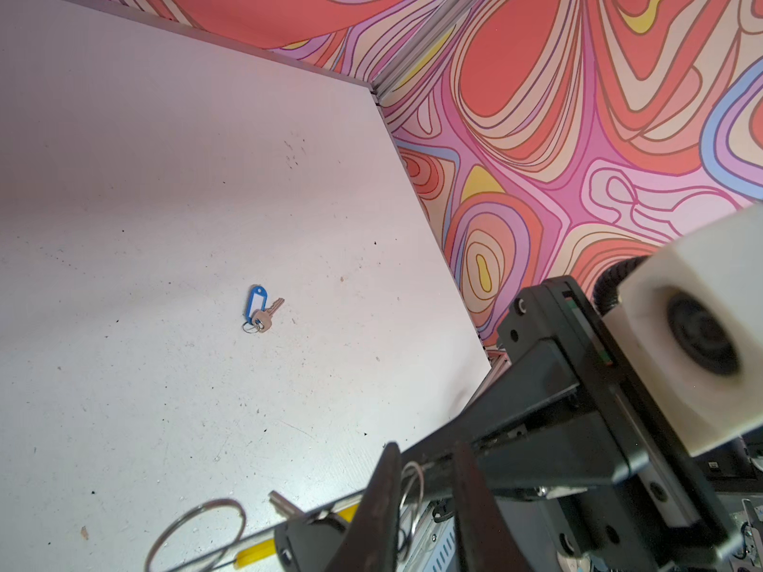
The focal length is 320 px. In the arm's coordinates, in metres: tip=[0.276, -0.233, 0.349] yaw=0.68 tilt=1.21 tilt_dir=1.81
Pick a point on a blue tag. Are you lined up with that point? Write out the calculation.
Blue tag: at (257, 304)
Where the gripper would land, going straight down: (141, 483)
Error right in the image ≈ 0.052 m
Error up in the image ≈ 0.187 m
Image right, in the arm's axes = (cos(yaw), sin(yaw)) = (cos(0.68), sin(0.68)) = (0.778, 0.629)
Image up, in the arm's axes = (-sin(yaw), cos(yaw)) = (-0.629, 0.778)
Move = error right * image right + error up * image up = 0.052 * (0.778, 0.629) + 0.187 * (-0.629, 0.778) = (-0.077, 0.178) m
New position = tip + move = (0.276, -0.233) + (-0.077, 0.178) = (0.199, -0.055) m
Length of the move = sqrt((-0.077)^2 + 0.178^2) = 0.194 m
Lined up (within 0.02 m)? 0.194 >= 0.02, so no
